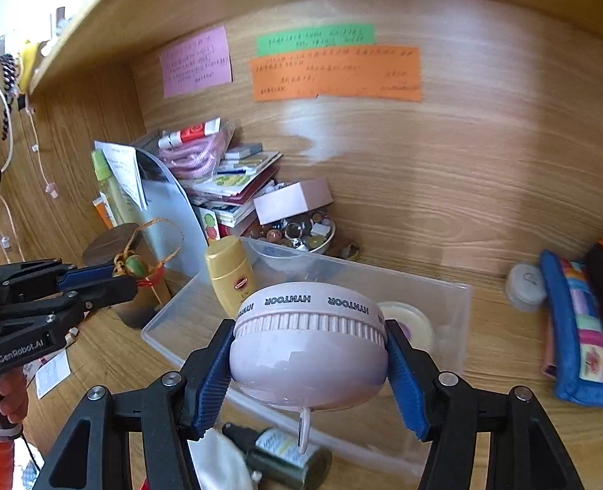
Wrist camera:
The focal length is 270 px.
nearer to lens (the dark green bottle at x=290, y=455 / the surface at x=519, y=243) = the dark green bottle at x=290, y=455
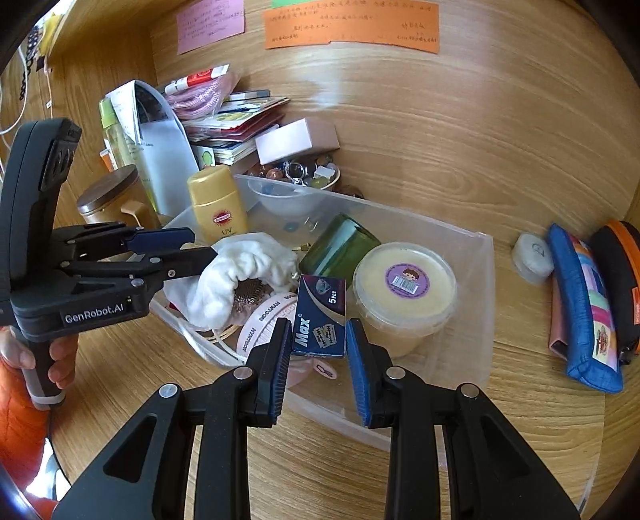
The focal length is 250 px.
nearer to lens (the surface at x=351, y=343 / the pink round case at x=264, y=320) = the surface at x=351, y=343
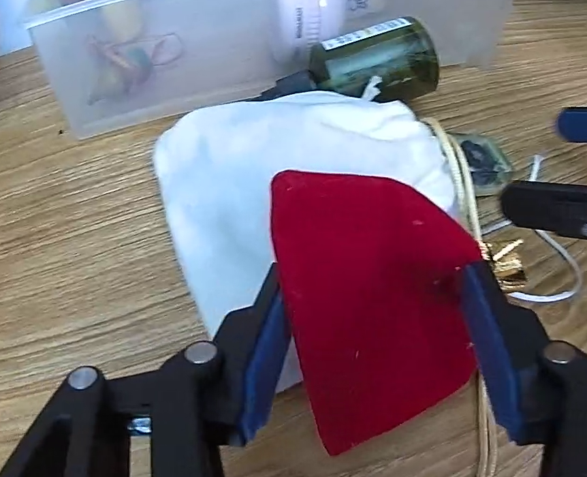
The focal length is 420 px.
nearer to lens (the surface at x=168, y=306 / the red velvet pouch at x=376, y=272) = the red velvet pouch at x=376, y=272
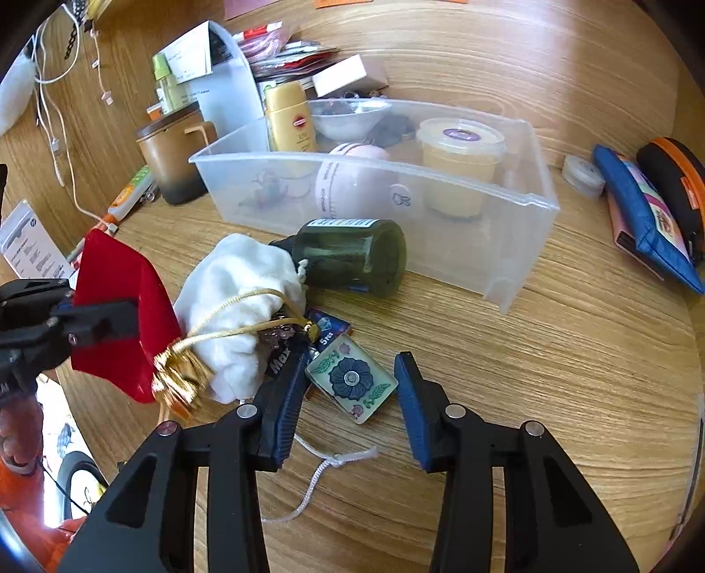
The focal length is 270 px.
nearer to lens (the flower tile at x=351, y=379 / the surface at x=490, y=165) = the flower tile at x=351, y=379
